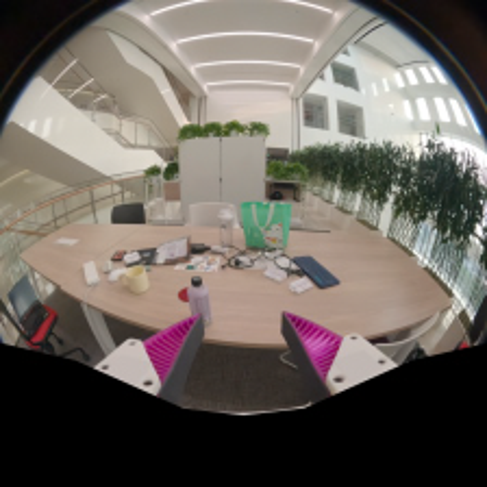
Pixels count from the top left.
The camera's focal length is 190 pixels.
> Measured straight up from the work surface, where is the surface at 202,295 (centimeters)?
13cm
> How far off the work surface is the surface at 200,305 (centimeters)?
10cm
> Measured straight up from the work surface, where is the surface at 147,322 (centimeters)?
0cm
